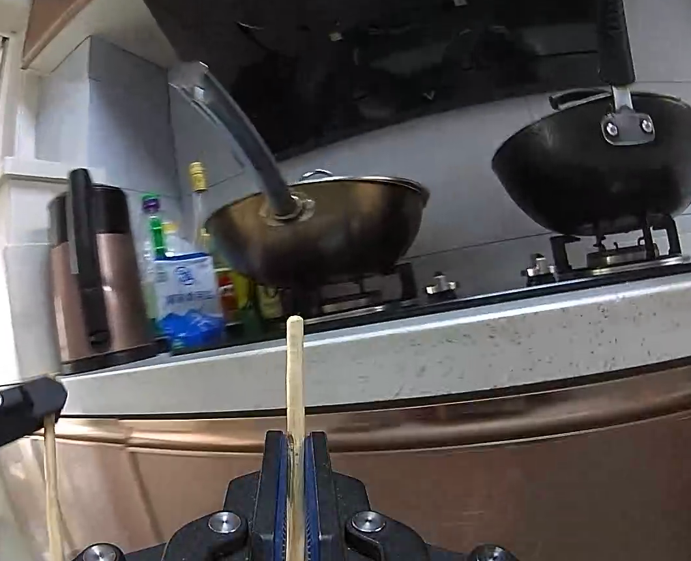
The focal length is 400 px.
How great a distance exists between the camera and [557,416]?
0.717ft

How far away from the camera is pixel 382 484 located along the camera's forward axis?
0.845 feet

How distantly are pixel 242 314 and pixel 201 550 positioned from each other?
718 mm

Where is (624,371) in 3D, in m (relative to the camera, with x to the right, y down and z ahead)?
(0.176, 0.048, 0.202)

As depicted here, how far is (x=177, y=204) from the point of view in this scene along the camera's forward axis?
3.357ft

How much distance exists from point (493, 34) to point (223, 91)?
0.648 meters

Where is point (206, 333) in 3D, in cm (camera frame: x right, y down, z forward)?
(-22.4, 8.3, 62.1)

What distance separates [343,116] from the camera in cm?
82.3

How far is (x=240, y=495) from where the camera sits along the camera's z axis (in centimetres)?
8.4

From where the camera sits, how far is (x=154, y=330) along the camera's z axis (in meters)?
0.549

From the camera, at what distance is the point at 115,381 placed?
34.1 cm

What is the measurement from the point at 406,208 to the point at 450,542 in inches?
15.72

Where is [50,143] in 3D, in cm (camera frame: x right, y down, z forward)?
(-73.7, -39.1, 79.3)

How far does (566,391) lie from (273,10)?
73.5cm

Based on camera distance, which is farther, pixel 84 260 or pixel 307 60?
pixel 307 60

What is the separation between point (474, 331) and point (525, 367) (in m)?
0.038

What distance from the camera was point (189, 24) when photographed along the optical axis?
67.6cm

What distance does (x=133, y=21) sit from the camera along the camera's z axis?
2.597 feet

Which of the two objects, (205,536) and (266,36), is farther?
(266,36)

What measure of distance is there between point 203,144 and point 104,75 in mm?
348

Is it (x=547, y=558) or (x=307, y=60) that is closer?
(x=547, y=558)

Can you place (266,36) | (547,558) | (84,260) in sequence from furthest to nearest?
(266,36) > (84,260) > (547,558)

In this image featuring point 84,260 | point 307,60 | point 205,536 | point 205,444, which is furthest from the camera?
point 307,60
